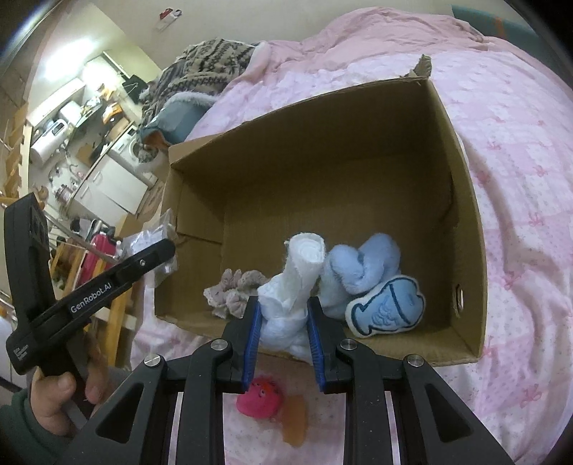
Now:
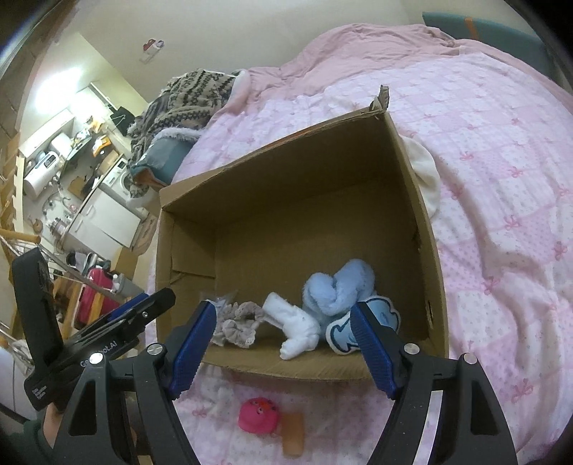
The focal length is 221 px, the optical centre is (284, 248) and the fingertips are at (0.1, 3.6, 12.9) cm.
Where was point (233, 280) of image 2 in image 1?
[242, 248]
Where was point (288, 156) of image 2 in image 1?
[310, 118]
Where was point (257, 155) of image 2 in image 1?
[277, 113]
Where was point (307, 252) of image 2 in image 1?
[327, 223]
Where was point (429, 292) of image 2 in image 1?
[461, 275]
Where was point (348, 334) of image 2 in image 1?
[372, 315]
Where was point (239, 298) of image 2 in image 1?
[245, 266]
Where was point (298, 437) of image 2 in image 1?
[299, 424]
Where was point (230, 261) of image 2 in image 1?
[240, 227]
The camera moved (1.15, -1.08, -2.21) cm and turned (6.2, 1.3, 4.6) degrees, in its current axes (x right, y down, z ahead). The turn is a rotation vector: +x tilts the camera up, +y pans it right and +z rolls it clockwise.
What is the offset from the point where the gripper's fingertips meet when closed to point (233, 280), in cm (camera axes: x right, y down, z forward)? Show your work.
Match in image 1: (242, 248)
Lens distortion: small
With the camera's turn undone = (242, 248) rotated by (-6.2, -1.3, -4.6) degrees = (238, 276)
Disparity in x = 238 − 233 = 5 px, too small to triangulate
Estimated depth ≈ 30.4 cm
Right of the camera ≈ -7.2 cm
Down from the camera ≈ 4.6 cm
From the fingertips = (right, down, depth) − fingertips = (-7.2, 4.6, 30.4) − (0.1, 3.6, 12.9) = (-7.3, 1.0, 17.5) cm
Between the fingers? no
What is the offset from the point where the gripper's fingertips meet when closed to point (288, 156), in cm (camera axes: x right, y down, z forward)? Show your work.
Match in image 1: (310, 118)
Lens distortion: too large to triangulate
Estimated depth ≈ 18.8 cm
Right of the camera ≈ 0.3 cm
Down from the camera ≈ -8.3 cm
From the fingertips = (right, down, depth) − fingertips = (0.3, -8.3, 18.8) − (0.1, 3.6, 12.9) = (0.2, -11.9, 5.9) cm
Between the fingers? no
